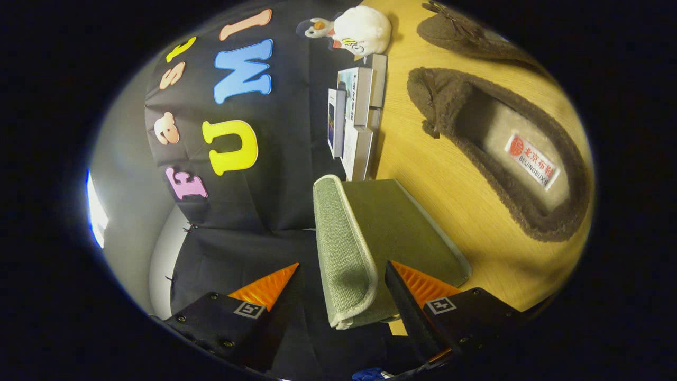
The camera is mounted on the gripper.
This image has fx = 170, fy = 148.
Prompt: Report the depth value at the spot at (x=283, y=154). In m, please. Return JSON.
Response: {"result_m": 0.796}

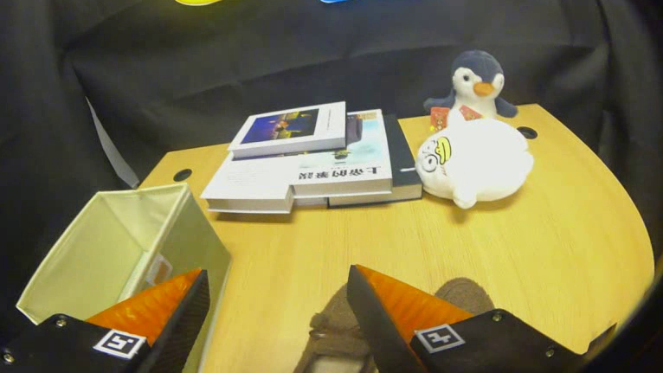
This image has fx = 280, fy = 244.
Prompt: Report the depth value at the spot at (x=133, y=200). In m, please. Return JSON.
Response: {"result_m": 0.338}

